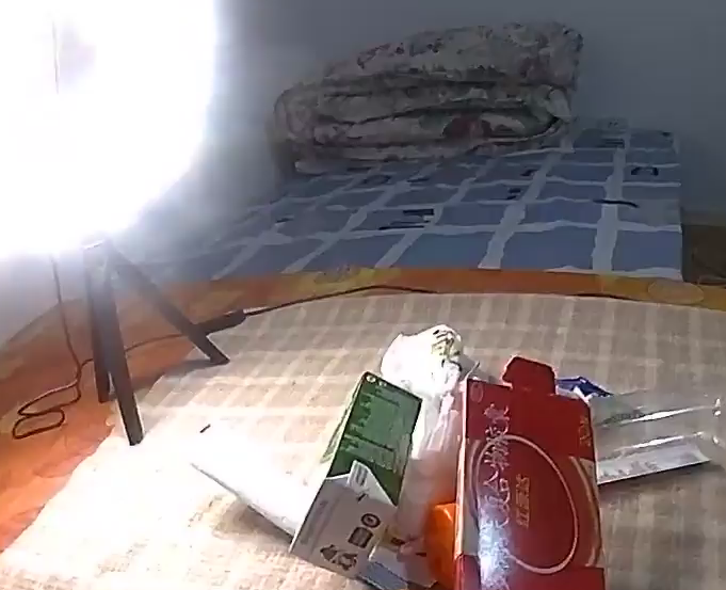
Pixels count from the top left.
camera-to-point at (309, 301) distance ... 818 mm
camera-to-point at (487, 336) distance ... 611 mm
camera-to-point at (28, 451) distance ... 696 mm
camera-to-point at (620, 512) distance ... 359 mm
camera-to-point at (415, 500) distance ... 345 mm
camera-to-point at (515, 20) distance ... 1792 mm
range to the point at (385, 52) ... 1705 mm
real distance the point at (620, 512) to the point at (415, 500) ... 130 mm
